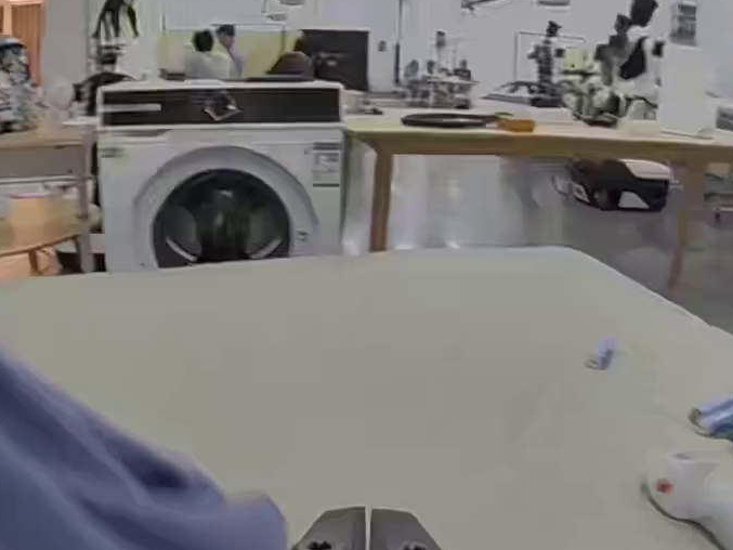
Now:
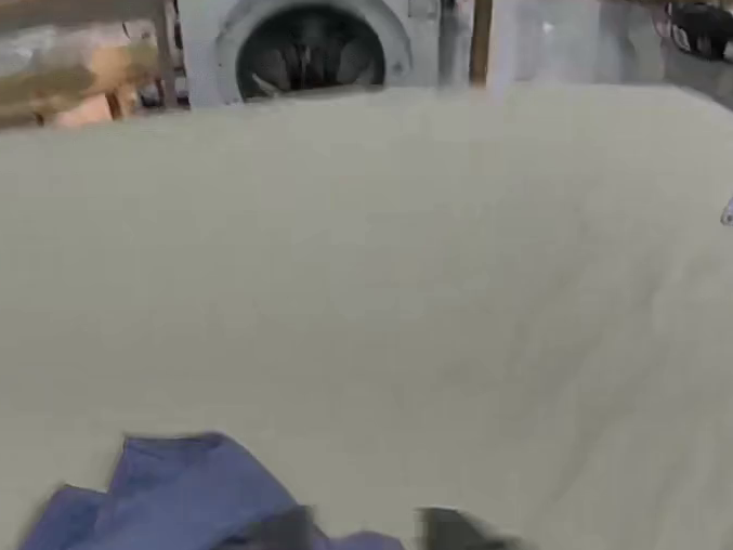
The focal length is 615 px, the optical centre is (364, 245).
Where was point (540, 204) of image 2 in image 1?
[424, 359]
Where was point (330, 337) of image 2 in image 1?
[237, 477]
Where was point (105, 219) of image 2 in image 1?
[34, 369]
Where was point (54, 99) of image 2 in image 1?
out of view
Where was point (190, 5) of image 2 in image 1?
[110, 169]
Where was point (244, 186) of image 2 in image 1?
[160, 345]
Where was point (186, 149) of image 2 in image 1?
[107, 309]
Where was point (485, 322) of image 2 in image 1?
[371, 462]
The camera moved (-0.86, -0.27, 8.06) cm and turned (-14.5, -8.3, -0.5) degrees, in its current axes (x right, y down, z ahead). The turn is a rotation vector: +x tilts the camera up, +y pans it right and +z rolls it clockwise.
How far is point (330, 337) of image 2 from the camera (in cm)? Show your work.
Match in image 1: (237, 477)
Lens distortion: too large to triangulate
Depth: about 42.7 cm
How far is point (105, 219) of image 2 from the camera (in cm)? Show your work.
Match in image 1: (34, 369)
Lens distortion: too large to triangulate
Depth: about 58.8 cm
